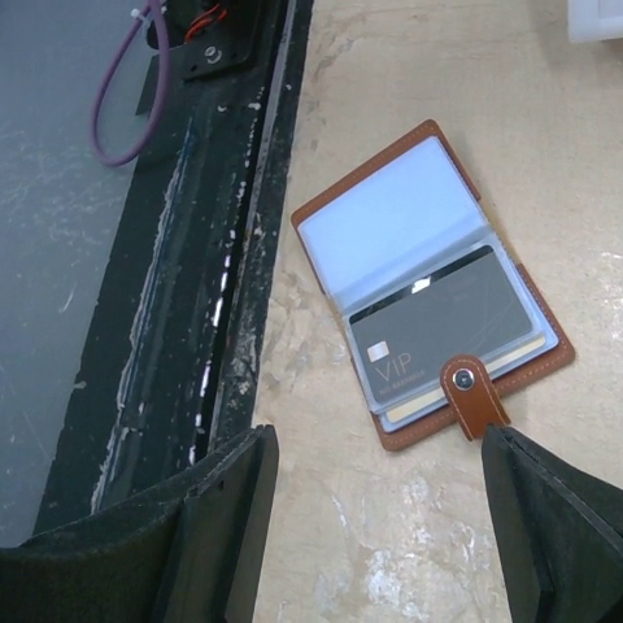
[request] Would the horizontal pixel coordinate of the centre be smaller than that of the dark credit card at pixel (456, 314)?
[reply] yes
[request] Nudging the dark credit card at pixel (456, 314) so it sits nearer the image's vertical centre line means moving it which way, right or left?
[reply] left
